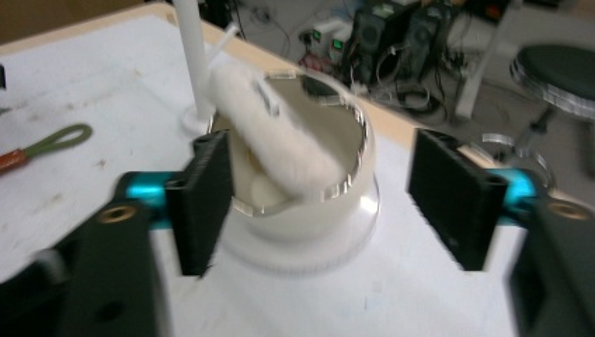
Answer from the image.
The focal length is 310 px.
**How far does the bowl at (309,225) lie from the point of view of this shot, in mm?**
About 212 mm.

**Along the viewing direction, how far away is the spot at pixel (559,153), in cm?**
About 127 cm.

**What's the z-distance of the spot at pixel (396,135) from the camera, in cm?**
About 38 cm.

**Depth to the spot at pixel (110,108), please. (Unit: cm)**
About 38 cm.

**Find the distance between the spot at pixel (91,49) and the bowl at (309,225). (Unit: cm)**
About 47 cm.

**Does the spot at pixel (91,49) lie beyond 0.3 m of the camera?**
Yes.

